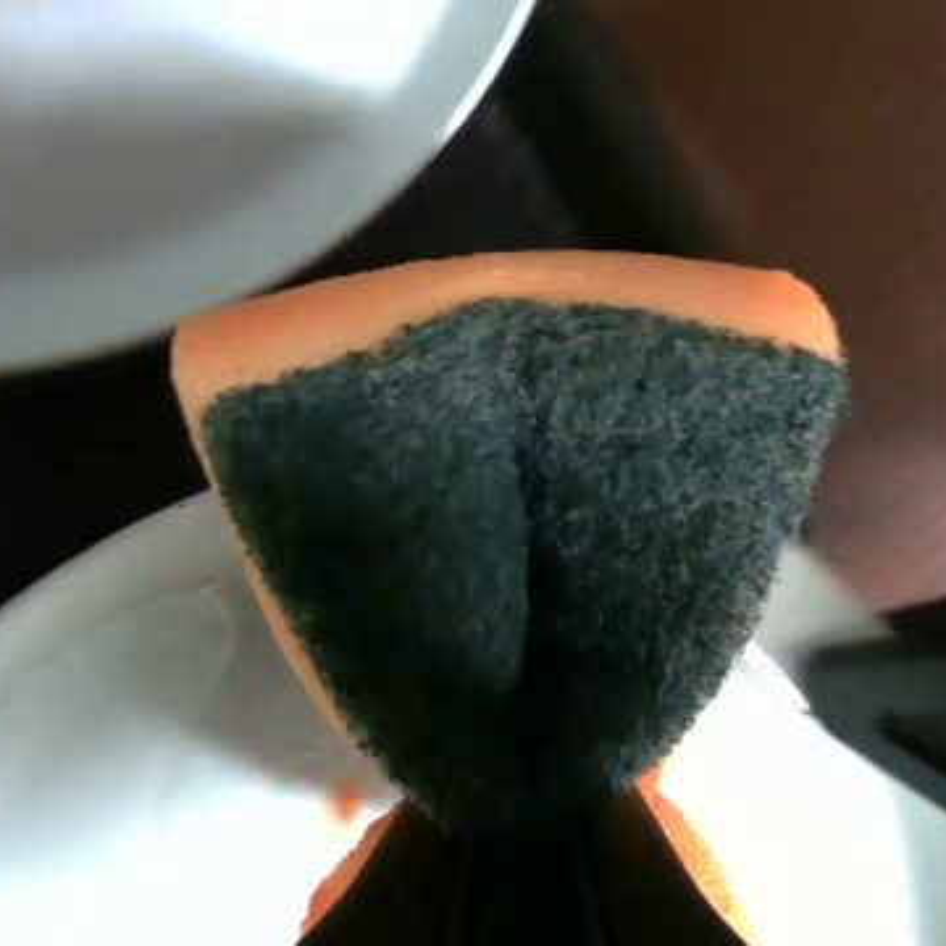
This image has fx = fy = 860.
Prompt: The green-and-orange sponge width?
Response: I'd put it at 4.7 cm.

